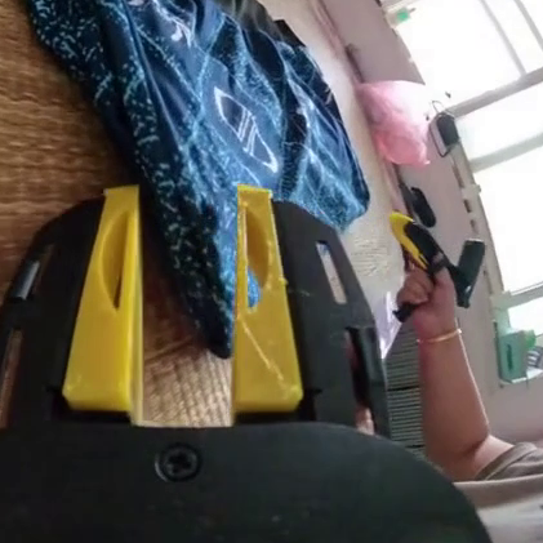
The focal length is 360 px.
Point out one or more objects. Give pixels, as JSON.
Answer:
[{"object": "blue long sleeve", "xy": [197, 97]}]

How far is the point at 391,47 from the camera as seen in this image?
1.485 metres

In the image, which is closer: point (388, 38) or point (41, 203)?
point (41, 203)

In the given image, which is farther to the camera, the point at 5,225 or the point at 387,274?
the point at 387,274

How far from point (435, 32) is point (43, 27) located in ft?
6.461

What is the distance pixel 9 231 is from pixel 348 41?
1.859 metres

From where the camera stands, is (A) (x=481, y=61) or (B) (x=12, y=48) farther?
(A) (x=481, y=61)

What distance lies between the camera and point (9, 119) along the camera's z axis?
109 millimetres

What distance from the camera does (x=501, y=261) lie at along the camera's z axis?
1646 mm

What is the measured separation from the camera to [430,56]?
1.535 metres

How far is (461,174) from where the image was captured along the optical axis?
61.06 inches

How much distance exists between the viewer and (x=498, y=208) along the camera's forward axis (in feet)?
5.248

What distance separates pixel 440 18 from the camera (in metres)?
1.464

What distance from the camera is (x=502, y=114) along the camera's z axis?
4.840ft

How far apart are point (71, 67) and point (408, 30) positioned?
6.416 ft

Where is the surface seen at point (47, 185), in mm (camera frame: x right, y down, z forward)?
(-89, -32, 124)

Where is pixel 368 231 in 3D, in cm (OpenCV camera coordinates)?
(17.9, -6.8, 66.8)

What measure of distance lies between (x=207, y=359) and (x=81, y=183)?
0.382 feet
